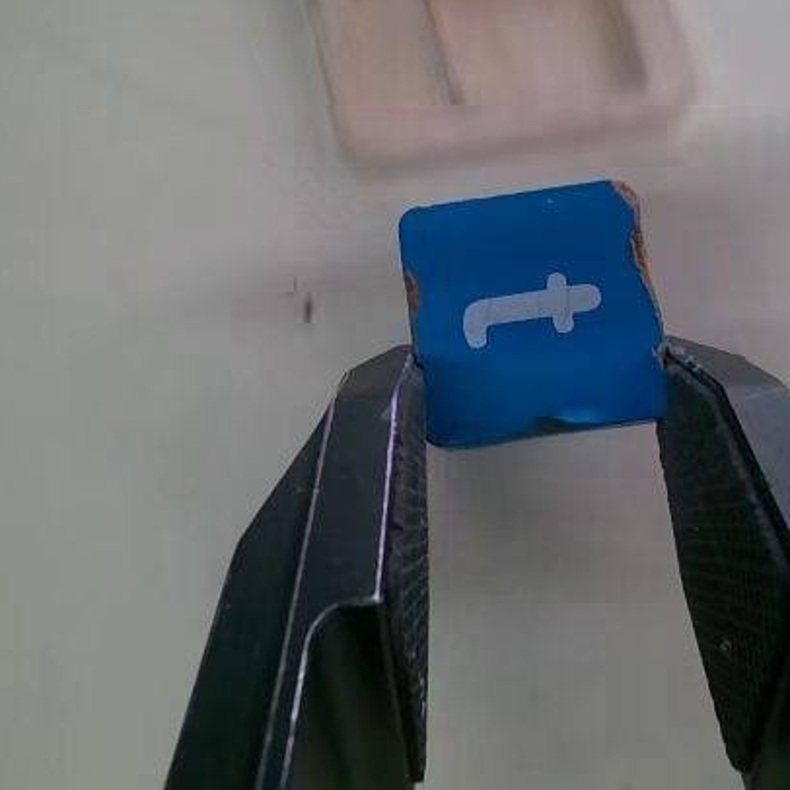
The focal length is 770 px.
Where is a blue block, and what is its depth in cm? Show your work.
Position in the image: (534, 312)
Edge pixels: (414, 332), (652, 296)
Span in the image = √((652 - 414)² + (332 - 296)²) = 241 px
Actual span ≈ 3.1 cm
Distance from the camera = focal length × actual span / span in the image = 770 × 3.1 / 241 = 9.9 cm
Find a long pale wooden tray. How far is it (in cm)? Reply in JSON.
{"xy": [466, 55], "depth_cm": 13.5}
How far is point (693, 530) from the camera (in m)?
0.084
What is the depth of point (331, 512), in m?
0.066
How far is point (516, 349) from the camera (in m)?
0.098
